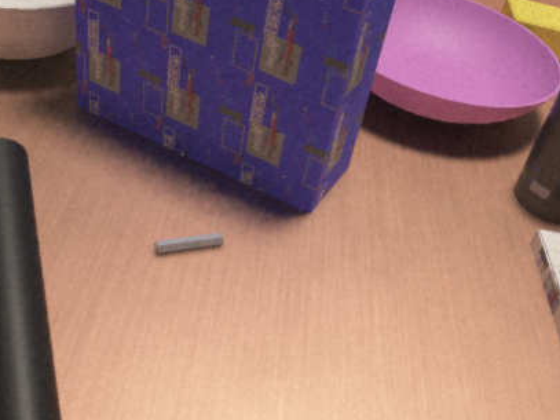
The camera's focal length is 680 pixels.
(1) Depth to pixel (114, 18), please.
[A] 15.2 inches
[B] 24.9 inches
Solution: [A] 15.2 inches
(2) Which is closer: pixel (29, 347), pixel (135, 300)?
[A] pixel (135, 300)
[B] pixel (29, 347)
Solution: [B] pixel (29, 347)
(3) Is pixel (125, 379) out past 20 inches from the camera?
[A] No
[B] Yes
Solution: [A] No
